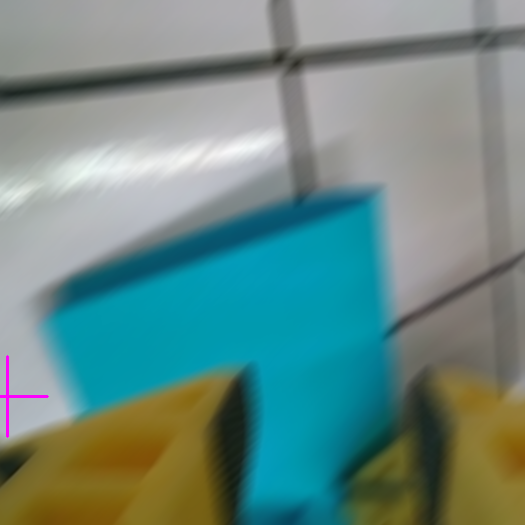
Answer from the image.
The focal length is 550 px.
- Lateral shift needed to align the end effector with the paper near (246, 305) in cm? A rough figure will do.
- Left 2 centimeters
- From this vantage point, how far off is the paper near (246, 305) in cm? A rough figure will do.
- 15 centimeters
